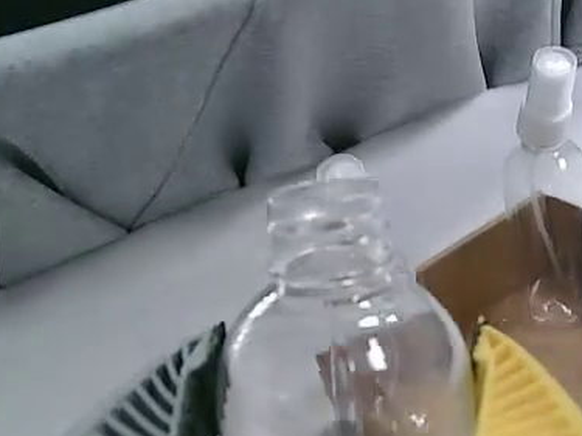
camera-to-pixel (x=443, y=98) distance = 0.486 m.
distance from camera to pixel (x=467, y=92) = 0.490 m.
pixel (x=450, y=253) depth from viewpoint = 0.327 m.
